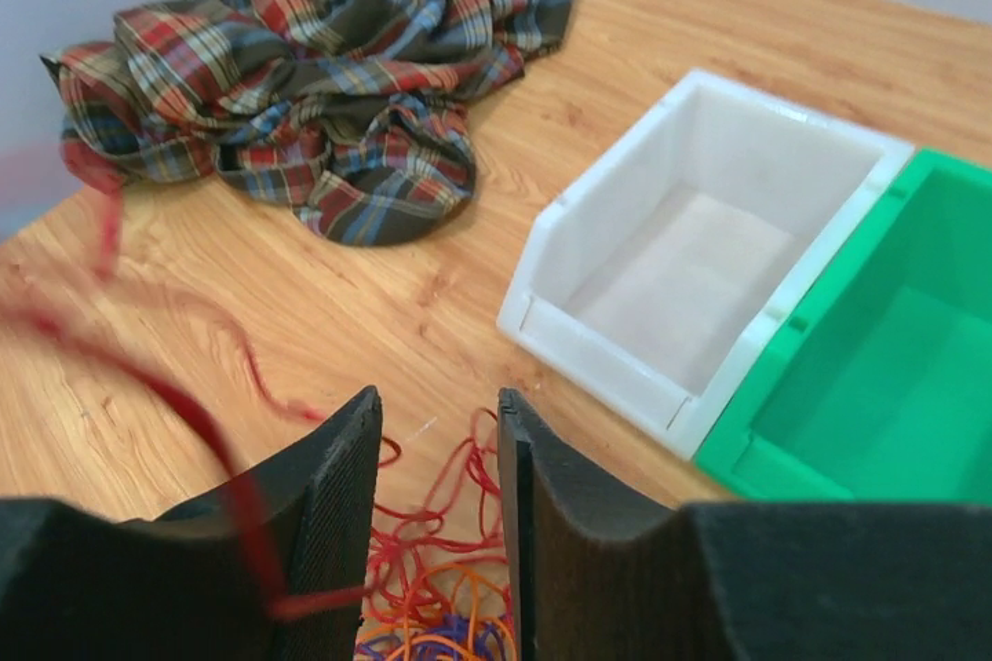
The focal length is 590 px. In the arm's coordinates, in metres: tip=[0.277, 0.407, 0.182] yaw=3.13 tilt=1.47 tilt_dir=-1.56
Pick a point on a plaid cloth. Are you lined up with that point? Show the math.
Plaid cloth: at (301, 97)
Going straight down, the gripper lands at: (507, 562)
Error right in the picture ≈ -0.124 m
Error up in the picture ≈ 0.292 m
Picture right, in the arm's axes = (cos(yaw), sin(yaw)) = (cos(3.13), sin(3.13)) = (-1.000, 0.012)
Picture up, in the arm's axes = (-sin(yaw), cos(yaw)) = (-0.012, -1.000)
Move = error right · picture right + error up · picture up = -0.124 · (-1.000, 0.012) + 0.292 · (-0.012, -1.000) = (0.120, -0.293) m
Goal = tip + move = (0.277, 0.407) + (0.120, -0.293) = (0.397, 0.114) m
Distance to move = √(0.120² + (-0.293)²) = 0.317 m
Lined up (within 0.02 m)? 0.317 ≥ 0.02, so no
